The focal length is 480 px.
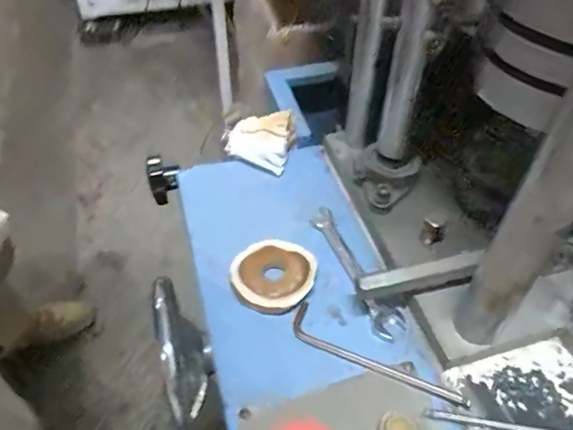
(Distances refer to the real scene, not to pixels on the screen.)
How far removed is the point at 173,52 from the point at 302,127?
1886 millimetres

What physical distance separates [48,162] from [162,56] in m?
0.743

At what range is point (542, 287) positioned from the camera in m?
0.393

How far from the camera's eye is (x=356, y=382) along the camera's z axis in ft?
1.201

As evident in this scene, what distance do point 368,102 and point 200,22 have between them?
80.04 inches

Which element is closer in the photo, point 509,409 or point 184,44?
point 509,409

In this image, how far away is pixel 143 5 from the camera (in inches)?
89.63

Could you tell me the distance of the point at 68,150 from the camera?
6.248ft

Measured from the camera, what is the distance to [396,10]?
14.53 inches

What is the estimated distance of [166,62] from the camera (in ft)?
7.329

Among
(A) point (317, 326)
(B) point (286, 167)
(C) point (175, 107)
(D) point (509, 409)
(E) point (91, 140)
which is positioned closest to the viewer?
(D) point (509, 409)

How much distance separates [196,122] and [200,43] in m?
0.406

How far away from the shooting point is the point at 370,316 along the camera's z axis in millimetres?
395

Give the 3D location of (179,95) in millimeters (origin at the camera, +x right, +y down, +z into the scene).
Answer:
(-484, -538, 2174)

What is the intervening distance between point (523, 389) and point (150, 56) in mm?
2225

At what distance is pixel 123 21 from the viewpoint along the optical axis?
2295 mm

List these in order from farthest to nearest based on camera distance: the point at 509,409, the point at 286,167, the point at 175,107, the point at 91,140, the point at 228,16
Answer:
1. the point at 175,107
2. the point at 91,140
3. the point at 228,16
4. the point at 286,167
5. the point at 509,409

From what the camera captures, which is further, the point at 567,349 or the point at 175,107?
the point at 175,107

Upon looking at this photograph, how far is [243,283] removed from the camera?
40.5 cm

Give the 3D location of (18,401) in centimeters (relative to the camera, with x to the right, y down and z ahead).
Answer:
(-34.2, 23.8, 61.3)

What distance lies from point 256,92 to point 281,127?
0.977 metres

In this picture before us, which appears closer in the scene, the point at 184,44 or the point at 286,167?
the point at 286,167

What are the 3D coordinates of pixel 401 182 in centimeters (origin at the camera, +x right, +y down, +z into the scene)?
(10.7, -3.0, 44.9)
